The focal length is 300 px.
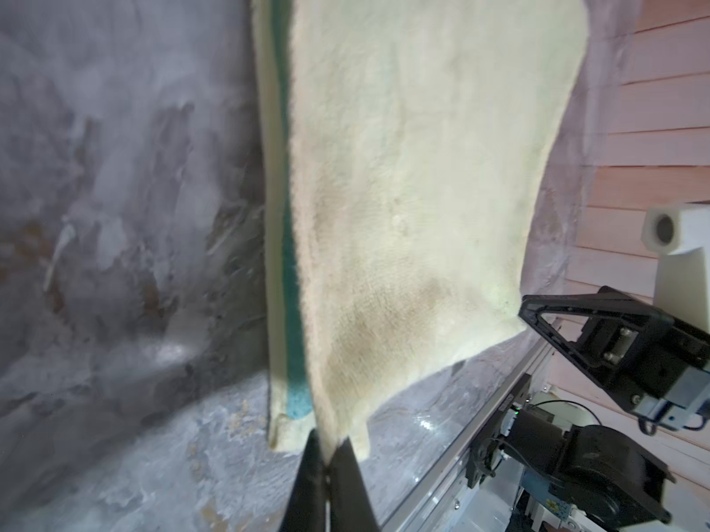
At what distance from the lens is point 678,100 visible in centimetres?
50.7

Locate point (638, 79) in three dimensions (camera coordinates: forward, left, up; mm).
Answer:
(527, -450, 279)

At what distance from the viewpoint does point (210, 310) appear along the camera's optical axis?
0.298 ft

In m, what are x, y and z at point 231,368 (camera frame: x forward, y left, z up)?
(0.101, 0.044, -0.034)

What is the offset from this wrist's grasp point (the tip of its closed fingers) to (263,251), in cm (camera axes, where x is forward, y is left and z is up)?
(0.7, 2.3, 5.8)

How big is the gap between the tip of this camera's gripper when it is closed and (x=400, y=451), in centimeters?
15.6

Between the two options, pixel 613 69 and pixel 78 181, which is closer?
pixel 78 181

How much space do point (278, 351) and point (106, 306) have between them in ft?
0.192

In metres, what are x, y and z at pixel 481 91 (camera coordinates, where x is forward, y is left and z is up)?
(0.150, -0.059, 0.078)

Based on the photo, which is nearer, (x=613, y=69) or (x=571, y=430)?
(x=571, y=430)

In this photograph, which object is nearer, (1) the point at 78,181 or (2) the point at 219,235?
(1) the point at 78,181

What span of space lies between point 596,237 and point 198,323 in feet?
2.341

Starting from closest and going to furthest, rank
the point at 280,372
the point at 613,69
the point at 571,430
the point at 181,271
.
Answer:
the point at 181,271
the point at 280,372
the point at 571,430
the point at 613,69

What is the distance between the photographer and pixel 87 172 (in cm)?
6.3

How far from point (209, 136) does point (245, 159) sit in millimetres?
11

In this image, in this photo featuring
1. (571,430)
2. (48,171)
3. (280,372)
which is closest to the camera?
(48,171)

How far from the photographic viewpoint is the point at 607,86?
43.2cm

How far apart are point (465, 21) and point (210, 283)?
0.138 meters

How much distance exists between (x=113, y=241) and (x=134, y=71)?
0.124 feet

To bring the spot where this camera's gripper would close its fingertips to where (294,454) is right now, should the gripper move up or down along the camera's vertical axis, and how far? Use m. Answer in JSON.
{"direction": "down", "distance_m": 0.029}

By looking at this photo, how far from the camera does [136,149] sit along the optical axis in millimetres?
69

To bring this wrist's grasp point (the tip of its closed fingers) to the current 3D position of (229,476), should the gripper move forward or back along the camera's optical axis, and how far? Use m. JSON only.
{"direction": "forward", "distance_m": 0.018}

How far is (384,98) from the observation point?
104 millimetres

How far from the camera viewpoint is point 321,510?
0.204 feet

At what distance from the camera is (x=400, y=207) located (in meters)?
0.123

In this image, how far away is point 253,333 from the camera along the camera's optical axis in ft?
0.343
